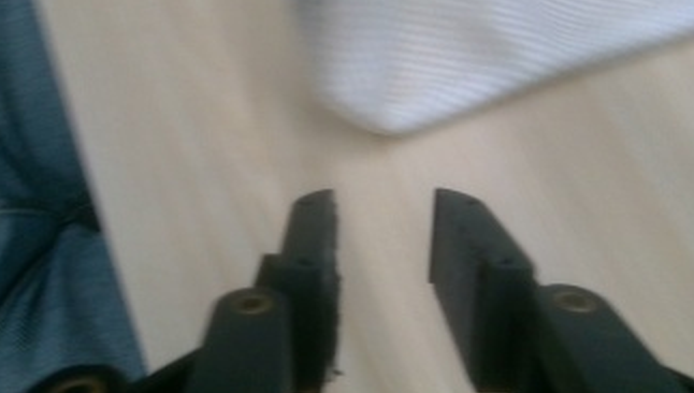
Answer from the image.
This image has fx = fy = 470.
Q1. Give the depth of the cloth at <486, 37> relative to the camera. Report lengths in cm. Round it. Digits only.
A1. 18

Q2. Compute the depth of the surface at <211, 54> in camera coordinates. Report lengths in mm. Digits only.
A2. 187

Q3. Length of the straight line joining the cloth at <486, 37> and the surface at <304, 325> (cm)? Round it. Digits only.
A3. 15

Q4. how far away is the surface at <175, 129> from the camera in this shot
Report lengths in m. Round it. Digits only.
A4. 0.18

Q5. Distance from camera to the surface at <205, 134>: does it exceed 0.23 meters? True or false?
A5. false

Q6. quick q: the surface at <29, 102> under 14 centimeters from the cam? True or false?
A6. false

